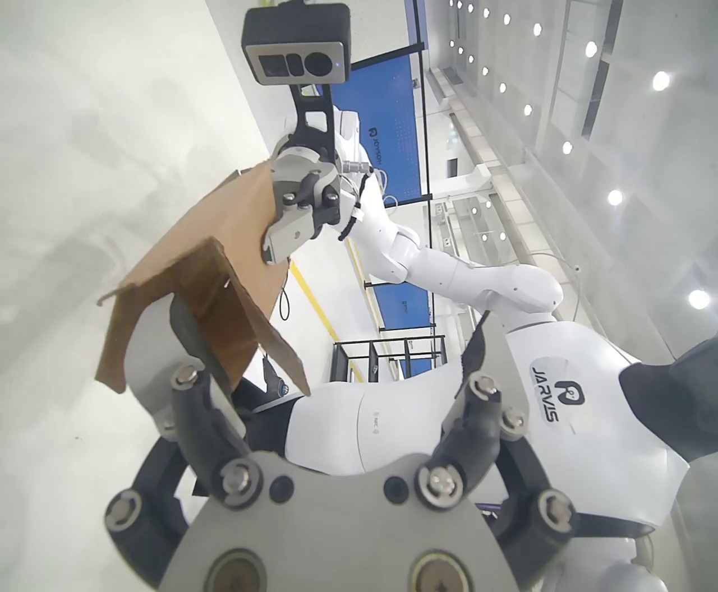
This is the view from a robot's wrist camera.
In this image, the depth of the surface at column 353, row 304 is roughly 362.5 centimetres.
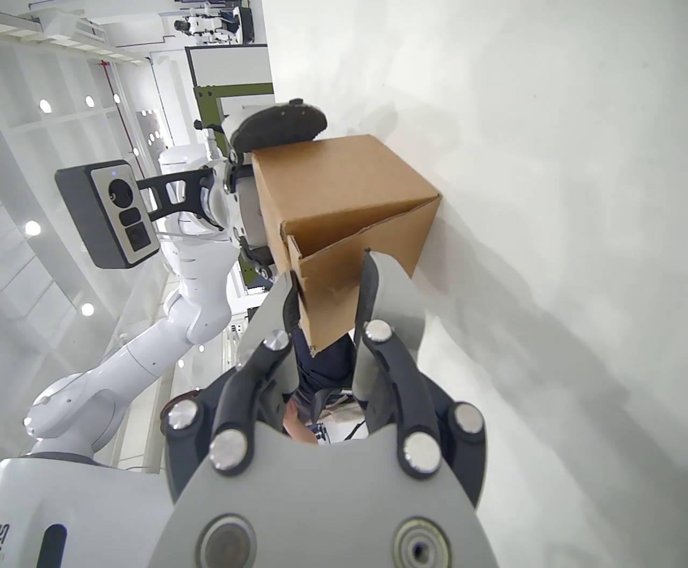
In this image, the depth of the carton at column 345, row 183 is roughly 12.5 centimetres.
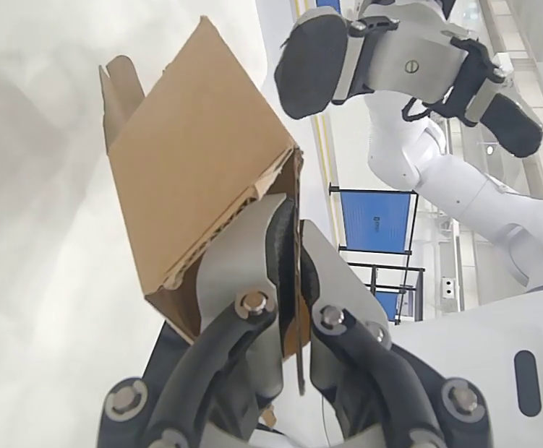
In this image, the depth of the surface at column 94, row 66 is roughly 28.4 centimetres.
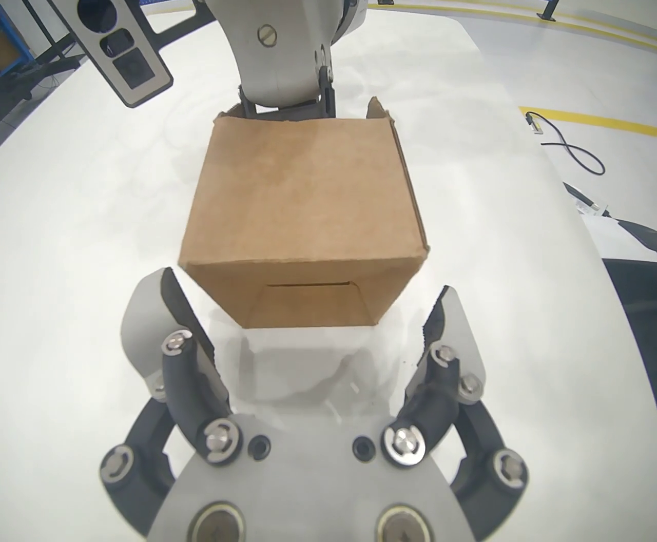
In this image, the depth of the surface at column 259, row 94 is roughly 11.7 centimetres.
